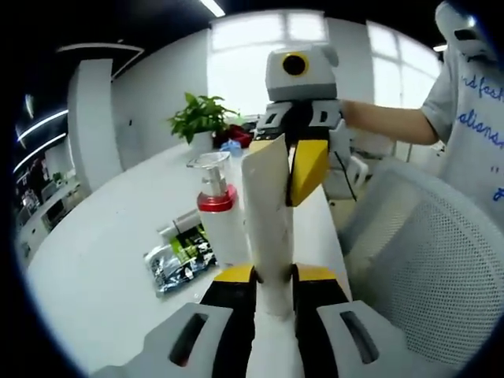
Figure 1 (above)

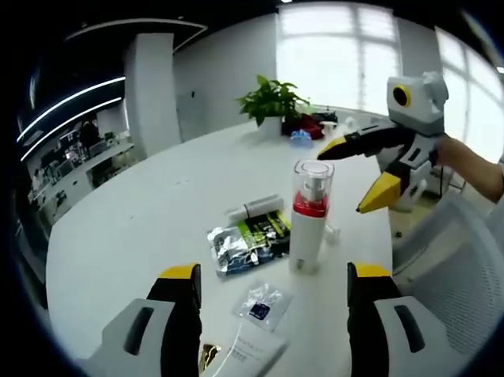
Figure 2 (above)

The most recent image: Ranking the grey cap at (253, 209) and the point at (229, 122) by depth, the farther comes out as the point at (229, 122).
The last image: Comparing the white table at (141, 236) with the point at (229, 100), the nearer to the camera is the white table at (141, 236).
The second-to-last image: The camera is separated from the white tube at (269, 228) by 0.088 m.
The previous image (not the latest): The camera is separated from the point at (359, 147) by 1.845 m.
